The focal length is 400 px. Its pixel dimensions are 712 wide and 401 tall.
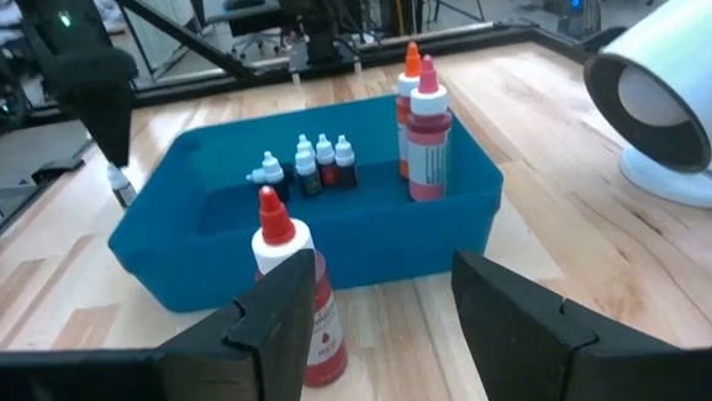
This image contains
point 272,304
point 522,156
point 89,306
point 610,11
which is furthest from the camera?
point 610,11

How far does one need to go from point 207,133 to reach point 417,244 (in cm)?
24.4

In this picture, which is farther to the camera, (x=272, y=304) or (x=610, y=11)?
(x=610, y=11)

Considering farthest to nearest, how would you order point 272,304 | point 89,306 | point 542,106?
point 542,106
point 89,306
point 272,304

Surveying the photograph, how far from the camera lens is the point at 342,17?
66.1 centimetres

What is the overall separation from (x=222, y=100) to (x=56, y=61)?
376 mm

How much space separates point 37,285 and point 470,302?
14.98 inches

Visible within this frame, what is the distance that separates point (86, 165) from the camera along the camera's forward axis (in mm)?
521

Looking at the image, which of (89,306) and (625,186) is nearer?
(89,306)

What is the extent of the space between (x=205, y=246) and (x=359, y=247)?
95 millimetres

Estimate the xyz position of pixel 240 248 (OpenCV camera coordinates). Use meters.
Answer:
(-0.071, 0.029, 0.244)

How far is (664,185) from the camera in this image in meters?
0.320

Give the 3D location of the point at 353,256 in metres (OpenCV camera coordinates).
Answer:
(-0.002, 0.036, 0.262)

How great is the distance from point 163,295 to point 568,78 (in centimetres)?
55.5

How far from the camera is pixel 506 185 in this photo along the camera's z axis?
1.187 ft

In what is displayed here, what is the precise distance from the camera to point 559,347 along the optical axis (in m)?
0.063

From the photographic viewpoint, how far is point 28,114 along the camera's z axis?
677mm

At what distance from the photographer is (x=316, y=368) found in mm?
214

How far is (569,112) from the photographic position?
1.523 feet

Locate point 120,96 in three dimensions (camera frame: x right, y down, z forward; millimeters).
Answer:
(-211, -93, 350)

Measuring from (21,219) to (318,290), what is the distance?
1.382ft

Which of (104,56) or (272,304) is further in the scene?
(104,56)

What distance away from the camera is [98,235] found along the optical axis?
380mm
